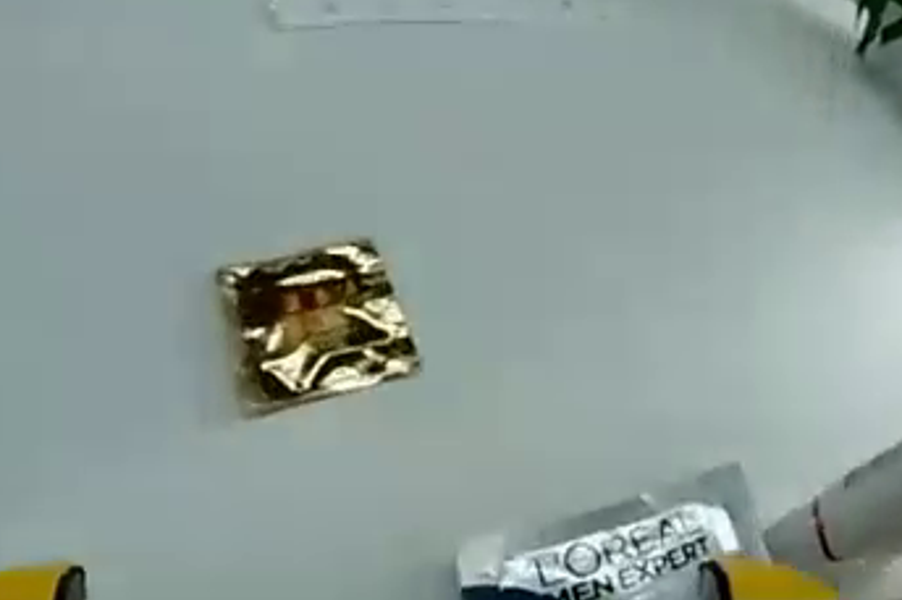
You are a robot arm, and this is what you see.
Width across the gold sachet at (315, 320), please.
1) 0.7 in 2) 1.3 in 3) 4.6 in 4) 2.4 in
4) 2.4 in
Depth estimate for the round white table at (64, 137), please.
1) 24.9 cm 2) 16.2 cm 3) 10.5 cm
1) 24.9 cm
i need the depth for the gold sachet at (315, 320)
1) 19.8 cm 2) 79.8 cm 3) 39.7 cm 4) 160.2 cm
1) 19.8 cm
